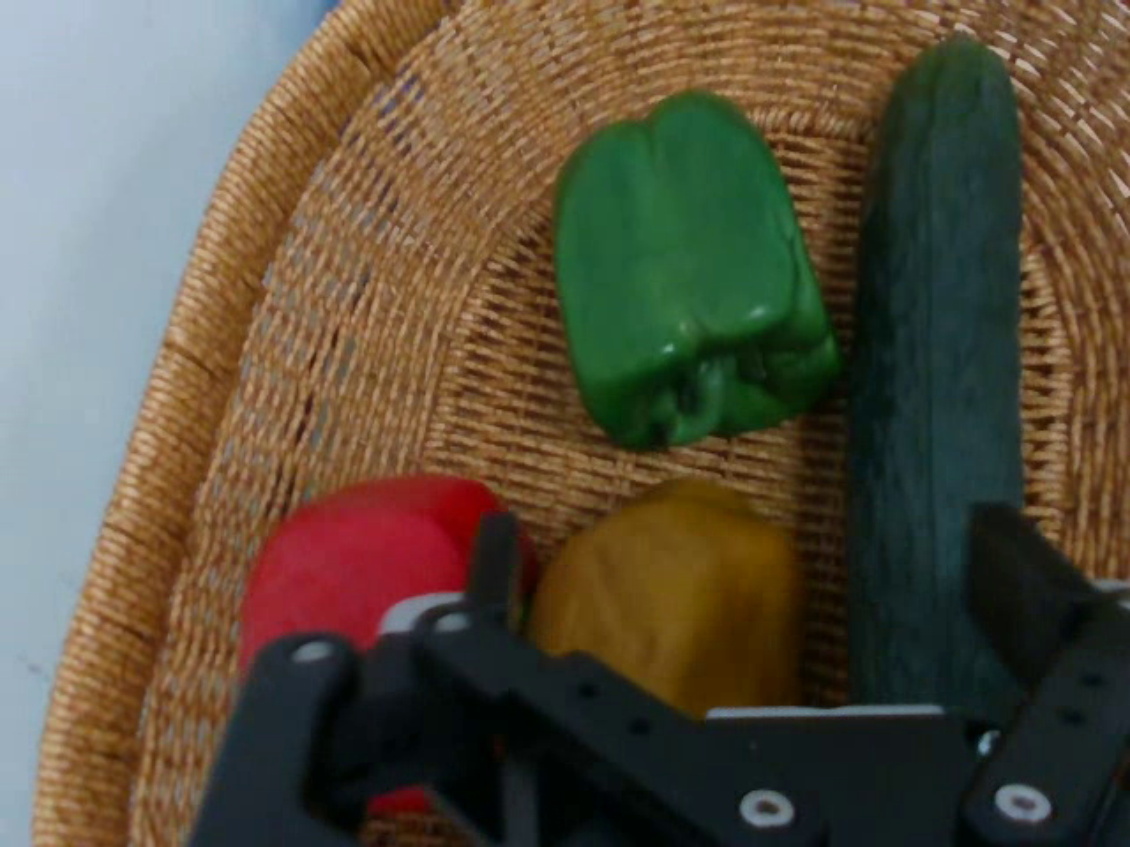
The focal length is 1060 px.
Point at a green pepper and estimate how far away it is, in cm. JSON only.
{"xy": [691, 267], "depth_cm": 24.8}
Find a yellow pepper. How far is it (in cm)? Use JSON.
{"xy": [678, 590], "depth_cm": 23.1}
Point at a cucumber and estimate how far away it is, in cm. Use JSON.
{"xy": [938, 353], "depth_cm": 24.5}
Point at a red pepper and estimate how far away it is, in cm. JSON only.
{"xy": [345, 565], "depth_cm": 23.7}
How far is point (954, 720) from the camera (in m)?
0.119
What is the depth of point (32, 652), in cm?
31.8
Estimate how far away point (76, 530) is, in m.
0.329
